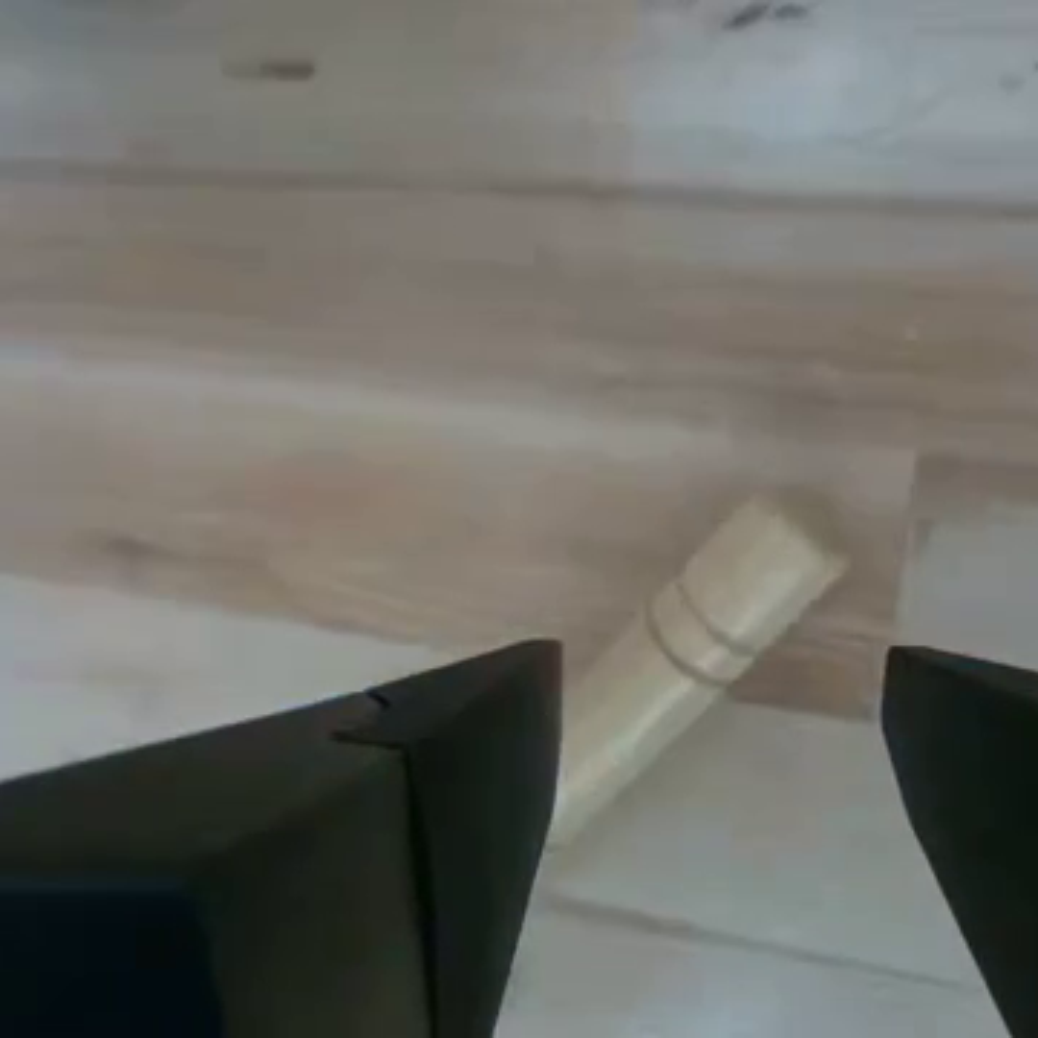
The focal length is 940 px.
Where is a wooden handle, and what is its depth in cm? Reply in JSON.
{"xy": [762, 566], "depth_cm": 13.6}
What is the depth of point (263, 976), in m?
0.042
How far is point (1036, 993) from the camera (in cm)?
7.9
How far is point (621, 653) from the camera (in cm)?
14.8
